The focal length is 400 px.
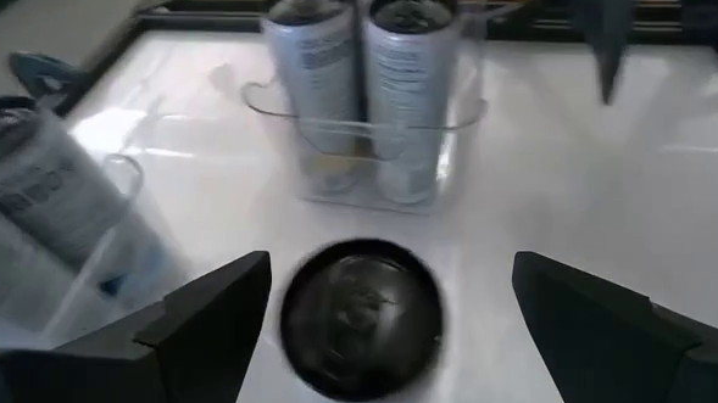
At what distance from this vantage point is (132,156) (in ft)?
1.349

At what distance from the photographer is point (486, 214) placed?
1.094ft

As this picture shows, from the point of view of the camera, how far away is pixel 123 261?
237 millimetres

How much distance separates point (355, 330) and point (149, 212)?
0.311 meters

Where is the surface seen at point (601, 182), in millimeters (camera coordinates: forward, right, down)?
(346, 215, -17)

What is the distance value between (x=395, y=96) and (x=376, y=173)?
3.41 inches

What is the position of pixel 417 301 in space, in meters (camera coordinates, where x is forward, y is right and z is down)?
(0.125, 0.019, 0.032)

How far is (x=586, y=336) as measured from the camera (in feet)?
0.256

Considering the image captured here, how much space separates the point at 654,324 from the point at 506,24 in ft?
1.630

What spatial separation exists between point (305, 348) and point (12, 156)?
0.555 feet

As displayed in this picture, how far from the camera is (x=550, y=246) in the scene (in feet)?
1.020

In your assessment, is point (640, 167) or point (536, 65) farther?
point (536, 65)

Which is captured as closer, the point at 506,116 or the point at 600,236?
the point at 600,236

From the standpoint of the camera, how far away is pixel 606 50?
0.201 m

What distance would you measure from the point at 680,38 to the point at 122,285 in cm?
60.6

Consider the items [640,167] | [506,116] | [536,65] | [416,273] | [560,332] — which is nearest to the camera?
[560,332]

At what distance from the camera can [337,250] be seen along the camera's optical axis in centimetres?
13.6

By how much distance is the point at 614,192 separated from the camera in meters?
0.337

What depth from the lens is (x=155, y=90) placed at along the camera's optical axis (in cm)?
47.8

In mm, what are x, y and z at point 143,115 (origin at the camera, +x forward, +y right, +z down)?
(451, -247, -99)

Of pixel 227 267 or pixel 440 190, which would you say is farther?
pixel 440 190

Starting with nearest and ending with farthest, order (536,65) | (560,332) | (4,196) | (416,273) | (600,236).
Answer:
1. (560,332)
2. (416,273)
3. (4,196)
4. (600,236)
5. (536,65)

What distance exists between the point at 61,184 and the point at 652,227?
16.00 inches
